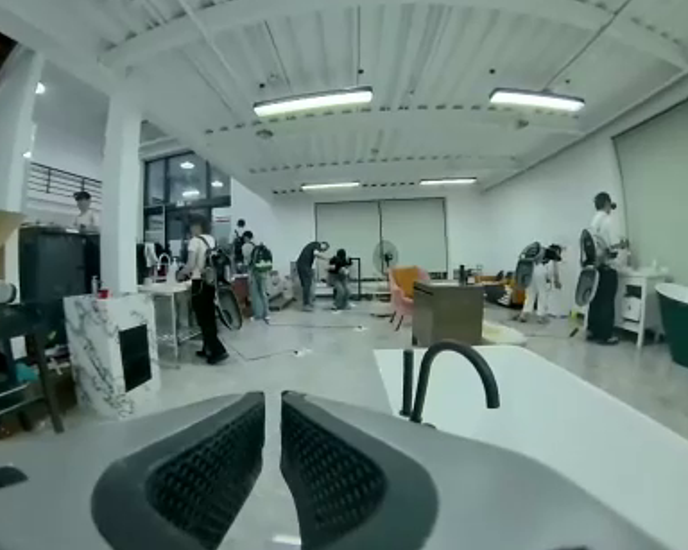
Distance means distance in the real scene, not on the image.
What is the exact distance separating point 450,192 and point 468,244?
110.7 centimetres

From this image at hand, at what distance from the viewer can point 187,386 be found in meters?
1.844

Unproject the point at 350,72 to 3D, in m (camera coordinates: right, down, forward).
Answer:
(0.162, -2.016, 2.330)

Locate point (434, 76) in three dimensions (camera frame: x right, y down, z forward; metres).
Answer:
(1.067, -2.051, 2.476)

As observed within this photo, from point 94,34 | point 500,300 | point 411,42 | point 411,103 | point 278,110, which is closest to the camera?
point 94,34

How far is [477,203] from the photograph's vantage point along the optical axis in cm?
547.0

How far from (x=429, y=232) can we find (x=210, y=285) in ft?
14.635

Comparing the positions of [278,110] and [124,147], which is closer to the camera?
[124,147]

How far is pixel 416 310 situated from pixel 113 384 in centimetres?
283.7

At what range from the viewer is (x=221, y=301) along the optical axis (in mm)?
2422

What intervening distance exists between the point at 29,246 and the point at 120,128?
1.274m

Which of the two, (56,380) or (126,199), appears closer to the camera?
(56,380)

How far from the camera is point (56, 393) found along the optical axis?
1.039m

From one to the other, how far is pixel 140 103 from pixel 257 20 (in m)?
1.404

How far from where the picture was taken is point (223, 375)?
84.12 inches

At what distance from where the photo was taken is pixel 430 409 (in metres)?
0.804

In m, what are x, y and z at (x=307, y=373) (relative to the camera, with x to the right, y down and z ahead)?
(-0.303, 0.885, 2.338)

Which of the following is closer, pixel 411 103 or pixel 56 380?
pixel 56 380

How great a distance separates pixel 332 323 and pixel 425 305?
188.9 cm

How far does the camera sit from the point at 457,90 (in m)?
2.749

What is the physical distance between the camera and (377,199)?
5420 millimetres

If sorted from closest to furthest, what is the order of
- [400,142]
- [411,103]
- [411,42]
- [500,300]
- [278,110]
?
1. [411,42]
2. [278,110]
3. [411,103]
4. [400,142]
5. [500,300]

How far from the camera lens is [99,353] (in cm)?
117.2
